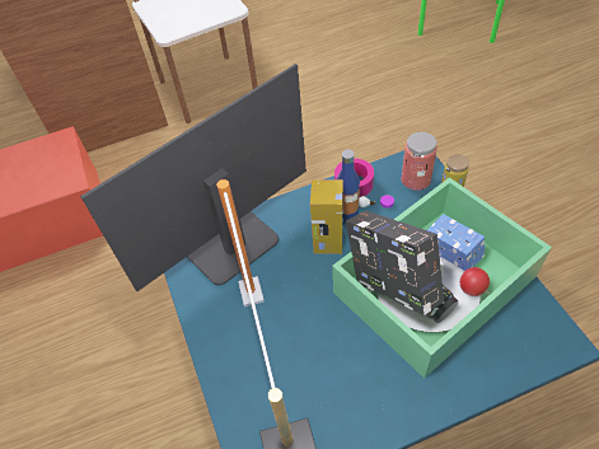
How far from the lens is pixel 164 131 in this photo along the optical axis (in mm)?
2719

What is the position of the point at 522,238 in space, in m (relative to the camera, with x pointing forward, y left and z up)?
(1.296, -0.523, -0.034)

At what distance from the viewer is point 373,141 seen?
2573mm

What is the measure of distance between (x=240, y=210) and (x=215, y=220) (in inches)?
3.29

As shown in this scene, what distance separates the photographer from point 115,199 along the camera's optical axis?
108.8 centimetres

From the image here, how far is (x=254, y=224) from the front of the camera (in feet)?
4.903

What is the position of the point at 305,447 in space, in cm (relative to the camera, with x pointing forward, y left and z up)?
(111.0, -1.3, -46.1)

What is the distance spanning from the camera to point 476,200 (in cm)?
135.3

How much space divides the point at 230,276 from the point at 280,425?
1.568 feet

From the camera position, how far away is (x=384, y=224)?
118.4 centimetres

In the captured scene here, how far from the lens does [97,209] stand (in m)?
1.070

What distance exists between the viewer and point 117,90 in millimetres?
2493

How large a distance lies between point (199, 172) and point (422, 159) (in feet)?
1.953

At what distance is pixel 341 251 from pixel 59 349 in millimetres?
1231

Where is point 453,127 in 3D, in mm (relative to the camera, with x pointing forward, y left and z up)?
(2594, -719, 451)

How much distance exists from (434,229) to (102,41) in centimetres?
169.8

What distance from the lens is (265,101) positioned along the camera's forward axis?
1232mm
